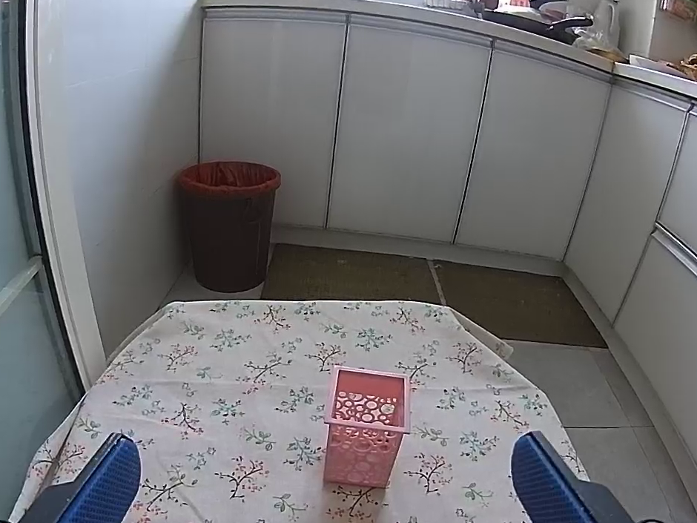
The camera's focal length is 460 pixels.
Prompt: which way does the brown bin seen at column 227, row 199 need to move to get to the pink basket seen at column 367, row 446? left or right?
Response: right

Prompt: Is the pink basket seen at column 367, row 446 too wide to fit between gripper fingers that open to 4 cm?
Response: yes

Prompt: Seen from the camera, does the pink basket seen at column 367, row 446 have to move closer or farther to get over to the brown bin seen at column 227, row 199?
Response: farther

Prompt: quick one: in the image, would the pink basket seen at column 367, row 446 go down or up to get to the brown bin seen at column 227, row 199?
Response: up

